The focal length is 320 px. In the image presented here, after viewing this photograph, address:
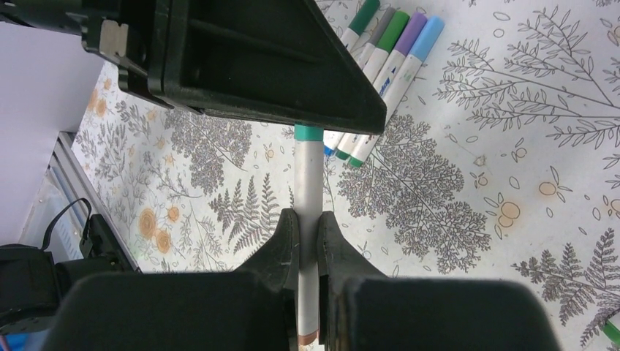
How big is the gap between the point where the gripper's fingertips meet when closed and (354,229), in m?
0.116

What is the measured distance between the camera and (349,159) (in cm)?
25.3

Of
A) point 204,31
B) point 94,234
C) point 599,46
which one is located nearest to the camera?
point 204,31

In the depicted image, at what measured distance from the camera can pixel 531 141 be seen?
0.651 ft

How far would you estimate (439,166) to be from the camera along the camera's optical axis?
0.742ft

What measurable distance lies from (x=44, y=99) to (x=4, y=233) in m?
0.299

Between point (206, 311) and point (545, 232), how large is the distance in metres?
0.223

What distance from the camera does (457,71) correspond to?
22.3 centimetres

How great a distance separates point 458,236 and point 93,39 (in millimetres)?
221

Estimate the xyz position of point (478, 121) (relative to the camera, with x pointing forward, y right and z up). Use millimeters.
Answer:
(215, 113, 39)

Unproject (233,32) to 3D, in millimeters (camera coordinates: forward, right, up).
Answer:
(106, -27, 49)

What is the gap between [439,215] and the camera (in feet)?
0.737

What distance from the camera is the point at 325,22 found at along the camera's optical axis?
4.70 inches

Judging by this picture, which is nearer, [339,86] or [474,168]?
[339,86]

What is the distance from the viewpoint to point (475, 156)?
0.215 metres

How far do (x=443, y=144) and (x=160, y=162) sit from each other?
33.5 cm

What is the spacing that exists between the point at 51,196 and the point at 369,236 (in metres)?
0.601

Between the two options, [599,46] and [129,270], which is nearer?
[599,46]

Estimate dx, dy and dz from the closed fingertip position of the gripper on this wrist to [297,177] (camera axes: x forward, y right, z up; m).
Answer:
(-0.012, -0.006, 0.019)

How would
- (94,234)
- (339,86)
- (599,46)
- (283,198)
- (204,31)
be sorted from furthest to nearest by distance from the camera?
(94,234) > (283,198) > (599,46) > (339,86) > (204,31)

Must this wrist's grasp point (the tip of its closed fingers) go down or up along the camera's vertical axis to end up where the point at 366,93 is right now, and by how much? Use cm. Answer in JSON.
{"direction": "up", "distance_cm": 5.2}

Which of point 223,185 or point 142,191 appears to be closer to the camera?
point 223,185

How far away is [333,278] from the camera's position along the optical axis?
72mm

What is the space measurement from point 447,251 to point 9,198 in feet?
2.428

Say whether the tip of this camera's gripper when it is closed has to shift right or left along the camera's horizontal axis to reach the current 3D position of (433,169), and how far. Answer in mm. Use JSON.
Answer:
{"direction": "right", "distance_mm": 88}

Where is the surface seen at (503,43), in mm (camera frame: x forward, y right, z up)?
(209, 127, 91)

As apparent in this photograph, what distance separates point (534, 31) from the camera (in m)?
0.200
